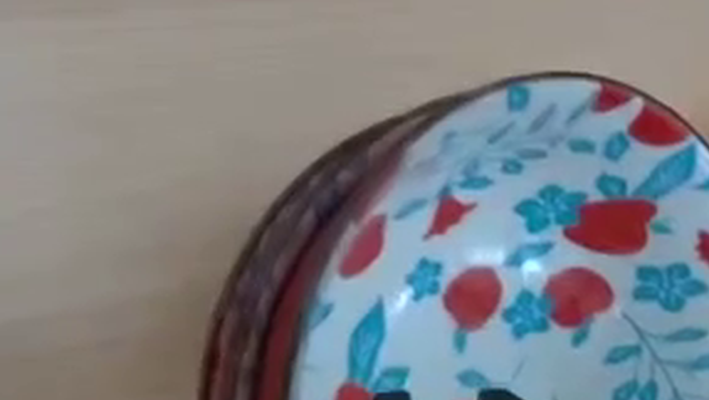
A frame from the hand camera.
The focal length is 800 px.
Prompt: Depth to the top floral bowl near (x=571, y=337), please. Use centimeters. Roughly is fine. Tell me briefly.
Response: 18 centimetres.

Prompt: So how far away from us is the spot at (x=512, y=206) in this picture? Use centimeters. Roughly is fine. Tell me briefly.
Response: The spot at (x=512, y=206) sits about 17 centimetres away.

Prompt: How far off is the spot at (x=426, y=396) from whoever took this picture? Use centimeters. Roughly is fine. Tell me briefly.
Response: The camera is 16 centimetres from the spot at (x=426, y=396).

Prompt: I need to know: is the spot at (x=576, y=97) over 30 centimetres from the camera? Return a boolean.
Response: False

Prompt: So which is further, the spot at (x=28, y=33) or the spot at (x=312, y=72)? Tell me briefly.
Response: The spot at (x=312, y=72) is further away.

